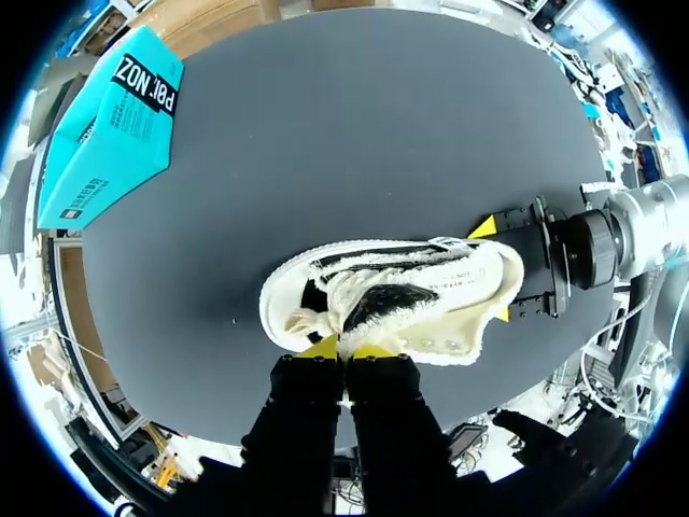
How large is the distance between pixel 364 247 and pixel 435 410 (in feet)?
0.805

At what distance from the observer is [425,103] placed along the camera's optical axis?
0.733 feet

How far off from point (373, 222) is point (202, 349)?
26.6 cm

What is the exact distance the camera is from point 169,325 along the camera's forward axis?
0.235m

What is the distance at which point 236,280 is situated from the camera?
23.2cm

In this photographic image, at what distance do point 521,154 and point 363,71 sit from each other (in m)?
0.241

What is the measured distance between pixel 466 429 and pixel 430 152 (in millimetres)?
1068

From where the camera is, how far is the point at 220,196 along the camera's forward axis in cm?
22.9

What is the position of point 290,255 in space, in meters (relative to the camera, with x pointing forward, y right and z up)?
(0.231, -0.058, -0.003)

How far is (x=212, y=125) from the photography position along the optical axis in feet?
0.744

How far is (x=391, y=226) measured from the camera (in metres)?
0.229

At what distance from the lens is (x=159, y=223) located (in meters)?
0.231

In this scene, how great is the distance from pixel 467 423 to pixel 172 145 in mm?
1269

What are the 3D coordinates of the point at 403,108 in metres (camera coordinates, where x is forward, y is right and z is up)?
(0.224, 0.067, 0.171)

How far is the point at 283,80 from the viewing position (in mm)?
224

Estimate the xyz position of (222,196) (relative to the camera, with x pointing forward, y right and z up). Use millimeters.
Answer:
(229, -143, 65)

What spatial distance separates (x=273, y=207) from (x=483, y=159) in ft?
0.831

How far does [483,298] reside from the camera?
0.197 meters
